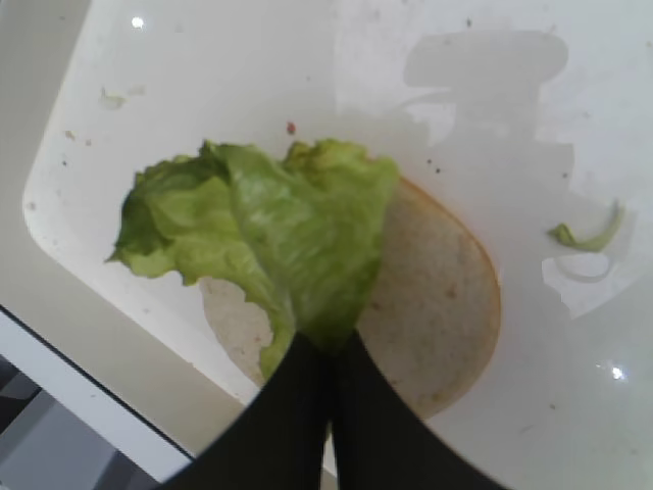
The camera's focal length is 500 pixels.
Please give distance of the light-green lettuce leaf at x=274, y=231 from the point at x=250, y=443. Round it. 5 centimetres
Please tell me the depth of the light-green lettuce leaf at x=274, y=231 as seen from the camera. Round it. 11 centimetres
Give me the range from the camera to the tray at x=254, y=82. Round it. 15 centimetres
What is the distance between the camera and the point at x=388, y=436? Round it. 7 centimetres
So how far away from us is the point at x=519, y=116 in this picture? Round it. 13 centimetres
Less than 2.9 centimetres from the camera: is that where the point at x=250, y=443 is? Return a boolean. false
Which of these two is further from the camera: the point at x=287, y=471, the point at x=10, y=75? the point at x=10, y=75
